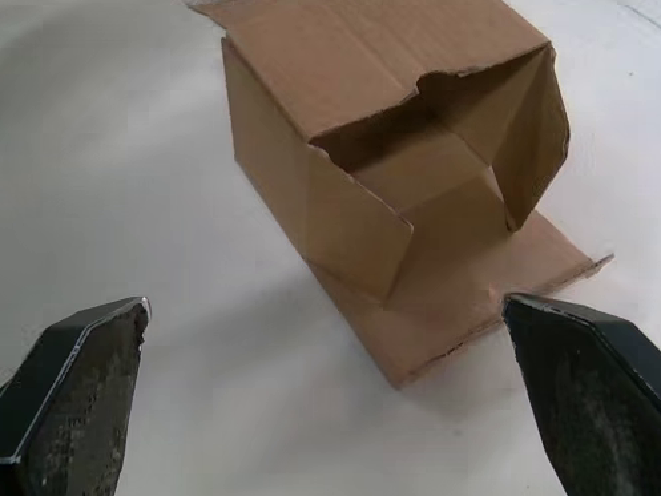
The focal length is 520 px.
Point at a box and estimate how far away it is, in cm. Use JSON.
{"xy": [355, 48], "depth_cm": 18.9}
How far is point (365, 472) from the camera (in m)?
0.17
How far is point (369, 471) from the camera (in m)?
0.17
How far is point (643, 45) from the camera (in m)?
0.30
